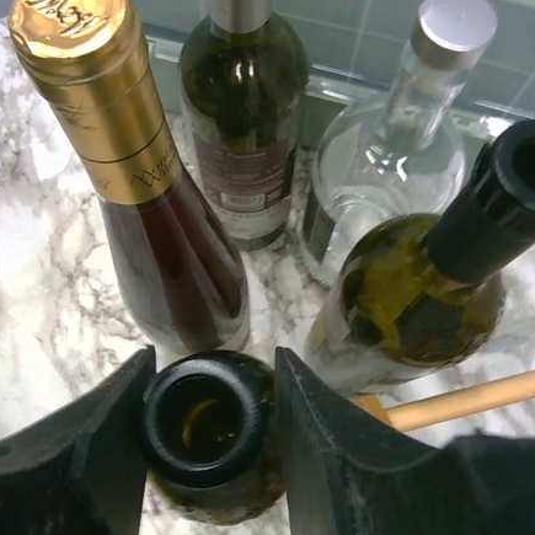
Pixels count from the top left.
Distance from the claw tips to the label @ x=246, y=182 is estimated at 0.188 m.
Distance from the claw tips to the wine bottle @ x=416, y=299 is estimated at 0.093 m.
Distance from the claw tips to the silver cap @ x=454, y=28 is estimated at 0.170 m.
